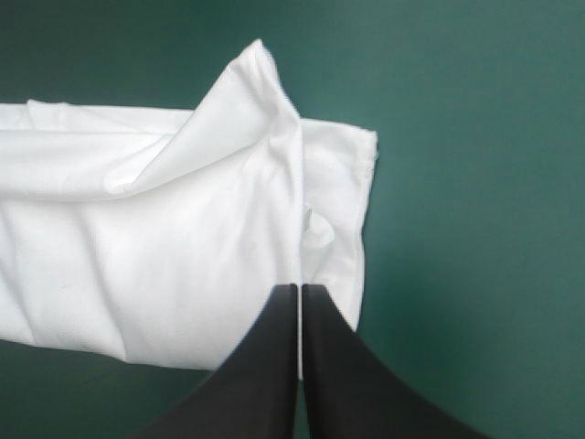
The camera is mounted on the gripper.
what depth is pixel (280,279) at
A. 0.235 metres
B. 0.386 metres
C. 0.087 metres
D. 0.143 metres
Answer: A
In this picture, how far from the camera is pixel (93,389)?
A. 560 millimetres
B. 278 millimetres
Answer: B
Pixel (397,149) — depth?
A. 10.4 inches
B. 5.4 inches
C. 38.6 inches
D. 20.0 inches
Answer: A
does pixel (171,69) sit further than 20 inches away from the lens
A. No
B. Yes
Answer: A
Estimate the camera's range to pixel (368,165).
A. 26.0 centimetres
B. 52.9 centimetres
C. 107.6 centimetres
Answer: A
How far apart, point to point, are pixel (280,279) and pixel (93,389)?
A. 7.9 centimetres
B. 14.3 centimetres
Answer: B
